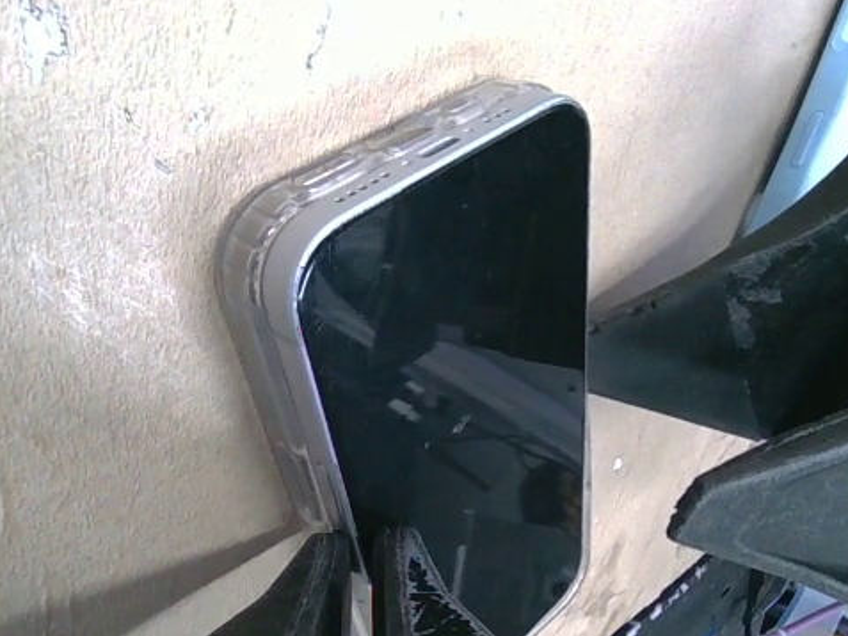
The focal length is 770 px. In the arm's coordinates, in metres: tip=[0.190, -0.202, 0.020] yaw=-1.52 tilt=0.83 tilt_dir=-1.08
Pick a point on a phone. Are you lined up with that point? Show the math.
Phone: pixel (404, 258)
Where the gripper would land if it went straight down: (318, 511)
Error right in the image ≈ 0.005 m
Error up in the image ≈ 0.057 m
Image right, in the arm's axes = (cos(yaw), sin(yaw)) = (cos(-1.52), sin(-1.52)) = (0.051, -0.999)
Image up, in the arm's axes = (-sin(yaw), cos(yaw)) = (0.999, 0.051)
Move = error right * image right + error up * image up = 0.005 * (0.051, -0.999) + 0.057 * (0.999, 0.051) = (0.057, -0.002) m
Goal = tip + move = (0.190, -0.202) + (0.057, -0.002) = (0.247, -0.204) m
Distance to move = sqrt(0.057^2 + (-0.002)^2) = 0.057 m
Lined up (within 0.02 m)? 0.057 >= 0.02, so no
